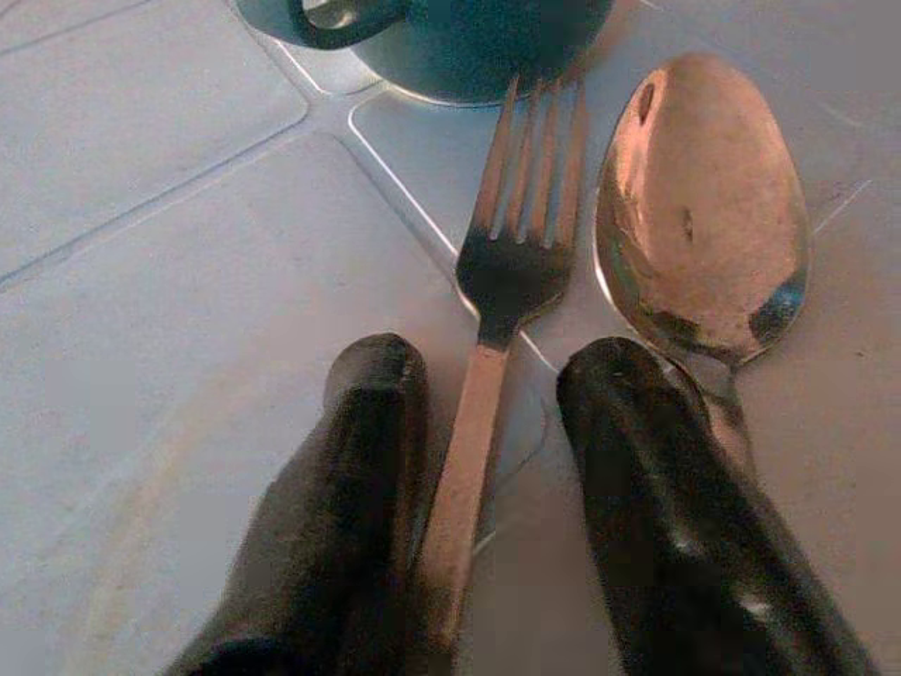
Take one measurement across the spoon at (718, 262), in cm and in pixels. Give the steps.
Actual size ≈ 3.9 cm
Opposite edges: (595, 246), (806, 275)
Apparent size = sqrt((806 - 595)^2 + (275 - 246)^2) = 213 px
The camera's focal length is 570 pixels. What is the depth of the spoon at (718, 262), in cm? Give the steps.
Depth = focal length * actual size / apparent size = 570 * 3.9 / 213 = 10.4 cm
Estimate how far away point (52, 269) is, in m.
0.121
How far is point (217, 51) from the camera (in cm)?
16.0
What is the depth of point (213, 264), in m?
0.120
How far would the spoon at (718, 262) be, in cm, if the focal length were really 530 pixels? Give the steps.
Depth = focal length * actual size / apparent size = 530 * 3.9 / 213 = 9.7 cm
